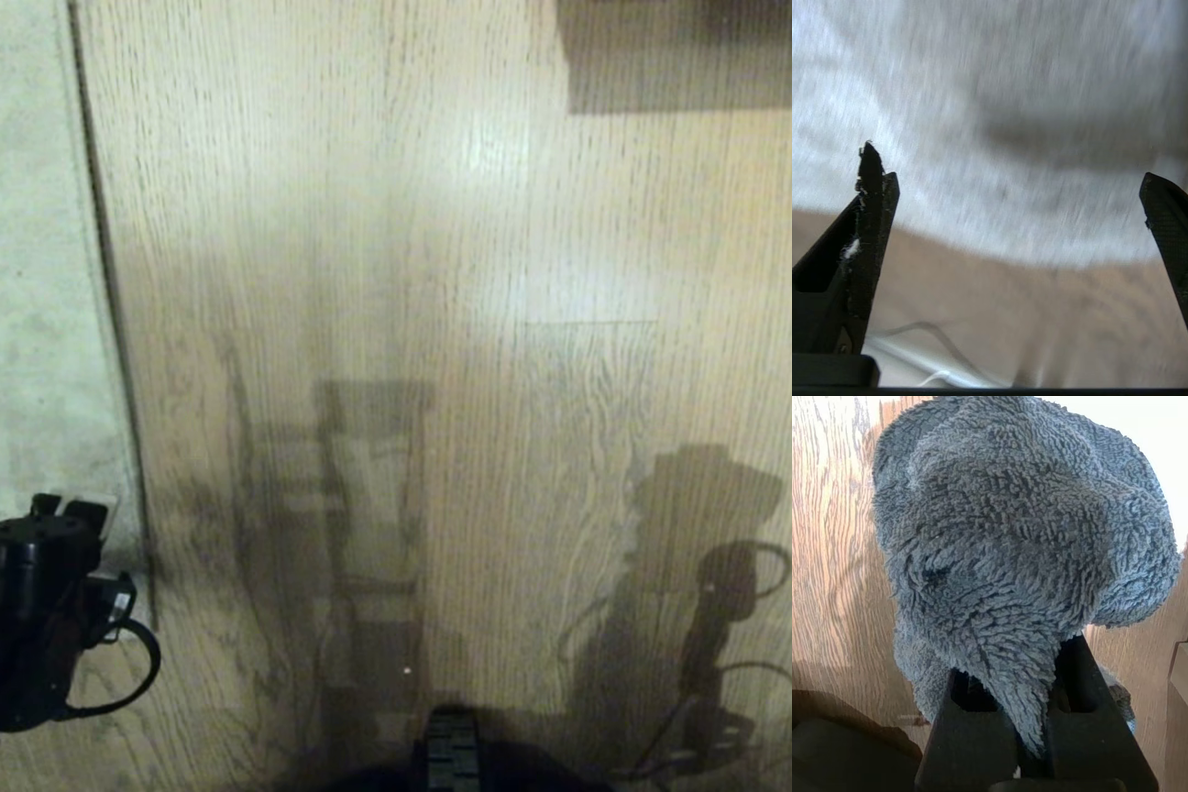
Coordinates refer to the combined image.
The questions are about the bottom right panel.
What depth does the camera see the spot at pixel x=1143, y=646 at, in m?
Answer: About 0.499 m from the camera.
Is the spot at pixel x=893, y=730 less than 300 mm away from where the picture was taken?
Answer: no
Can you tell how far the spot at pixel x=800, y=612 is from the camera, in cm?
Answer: 48.6 cm from the camera.
